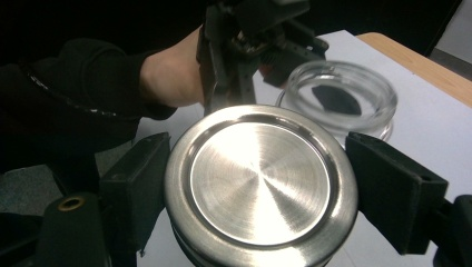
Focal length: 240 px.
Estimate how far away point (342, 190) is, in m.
0.079
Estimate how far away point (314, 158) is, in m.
0.085
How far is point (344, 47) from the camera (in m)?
0.517
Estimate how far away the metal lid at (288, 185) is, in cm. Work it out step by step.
True size ≈ 6.2 cm
Opposite edges: (166, 185), (355, 185)
Size in pixels = 355 - 166 = 189 px
Distance from the camera = focal length * true size / size in pixels = 240 * 6.2 / 189 = 7.9 cm
